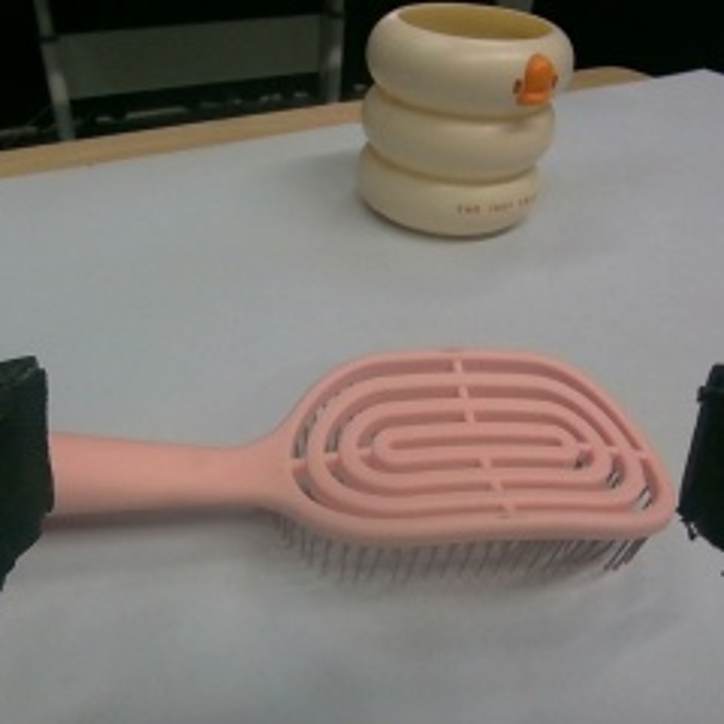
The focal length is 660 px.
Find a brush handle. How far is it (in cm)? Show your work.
Location: (116, 475)
Edge pixels: (168, 444), (168, 508)
Apparent size = 508 - 444 = 64 px
Physical size ≈ 1.8 cm
Distance = focal length × physical size / apparent size = 660 × 1.8 / 64 = 18.6 cm
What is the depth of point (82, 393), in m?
0.251
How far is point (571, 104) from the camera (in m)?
0.538
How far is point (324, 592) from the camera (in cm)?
19.0
